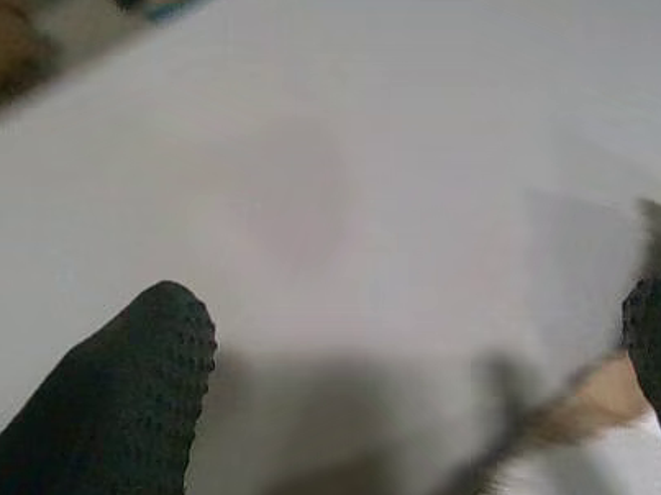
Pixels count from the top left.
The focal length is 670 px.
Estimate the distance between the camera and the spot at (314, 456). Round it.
16 cm
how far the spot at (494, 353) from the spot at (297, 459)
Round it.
7 cm
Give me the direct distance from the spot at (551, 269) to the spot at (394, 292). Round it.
6 cm
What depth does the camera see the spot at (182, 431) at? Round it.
9 cm
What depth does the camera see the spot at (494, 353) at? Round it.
19 cm
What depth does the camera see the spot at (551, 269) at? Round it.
21 cm
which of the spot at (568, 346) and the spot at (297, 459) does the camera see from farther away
The spot at (568, 346)
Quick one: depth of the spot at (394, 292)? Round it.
20 cm
